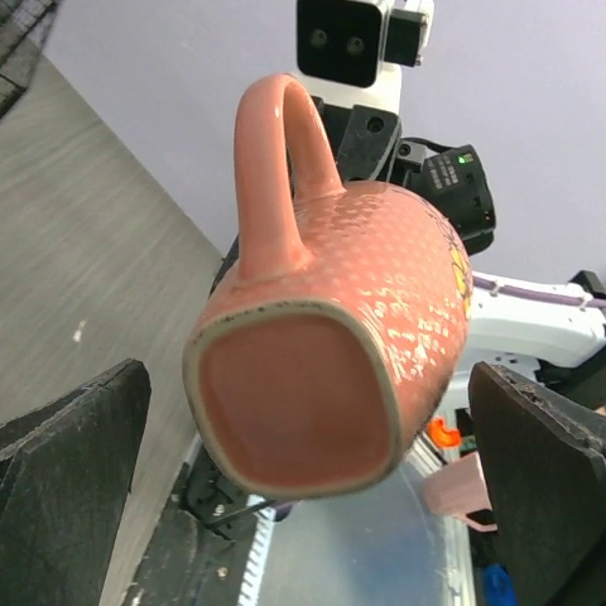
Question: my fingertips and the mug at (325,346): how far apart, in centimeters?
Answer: 3.5

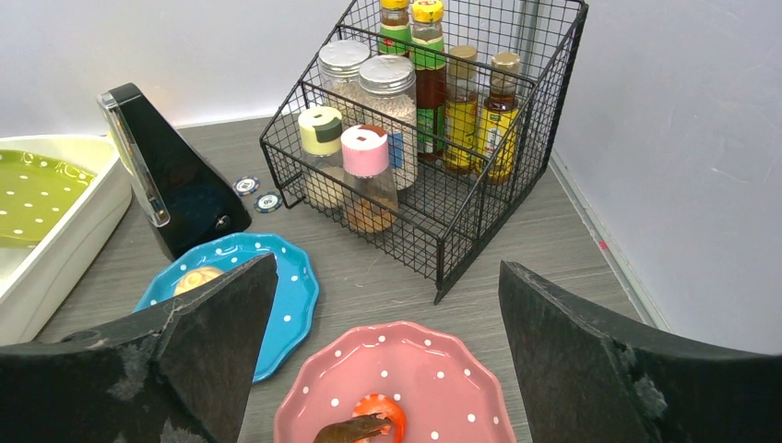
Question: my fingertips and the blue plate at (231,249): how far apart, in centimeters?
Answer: 38.4

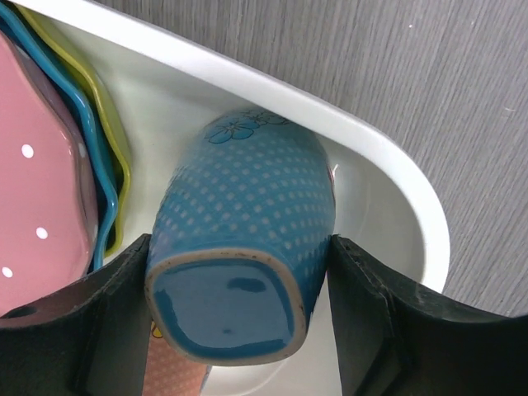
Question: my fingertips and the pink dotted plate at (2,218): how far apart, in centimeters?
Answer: 13.8

